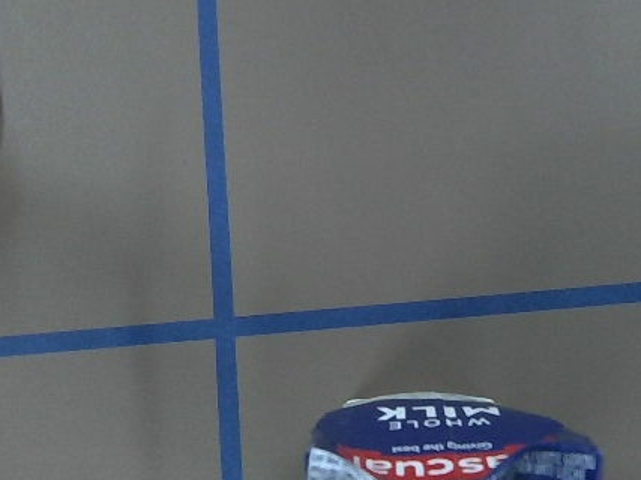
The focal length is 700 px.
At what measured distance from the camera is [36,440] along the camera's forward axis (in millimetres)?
351

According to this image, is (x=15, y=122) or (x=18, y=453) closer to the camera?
(x=18, y=453)

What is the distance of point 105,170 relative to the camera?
1.225 ft

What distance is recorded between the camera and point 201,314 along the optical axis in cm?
35.4

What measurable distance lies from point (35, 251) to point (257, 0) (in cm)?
17.4

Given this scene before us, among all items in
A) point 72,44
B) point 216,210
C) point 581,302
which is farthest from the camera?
point 72,44

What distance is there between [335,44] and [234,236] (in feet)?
0.38

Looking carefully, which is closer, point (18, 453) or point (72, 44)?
point (18, 453)

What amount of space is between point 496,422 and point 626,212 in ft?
0.63

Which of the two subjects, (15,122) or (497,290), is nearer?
(497,290)

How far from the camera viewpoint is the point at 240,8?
1.258 ft

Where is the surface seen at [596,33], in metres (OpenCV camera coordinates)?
(0.145, -0.108, 0.362)

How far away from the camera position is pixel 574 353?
332mm

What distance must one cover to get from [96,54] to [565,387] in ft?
0.97

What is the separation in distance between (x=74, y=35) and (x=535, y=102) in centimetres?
24.5

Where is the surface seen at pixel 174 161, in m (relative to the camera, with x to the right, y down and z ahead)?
(-0.074, -0.040, 0.371)

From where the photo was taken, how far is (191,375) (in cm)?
34.9

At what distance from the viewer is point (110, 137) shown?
37.7cm

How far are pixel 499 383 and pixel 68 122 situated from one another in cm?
25.9

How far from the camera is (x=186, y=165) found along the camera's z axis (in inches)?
14.55

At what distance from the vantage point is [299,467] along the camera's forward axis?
0.34 metres

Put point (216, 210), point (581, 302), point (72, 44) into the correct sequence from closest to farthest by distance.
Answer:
point (581, 302)
point (216, 210)
point (72, 44)

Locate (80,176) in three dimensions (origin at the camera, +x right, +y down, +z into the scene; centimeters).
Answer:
(-12.3, -3.2, 37.4)
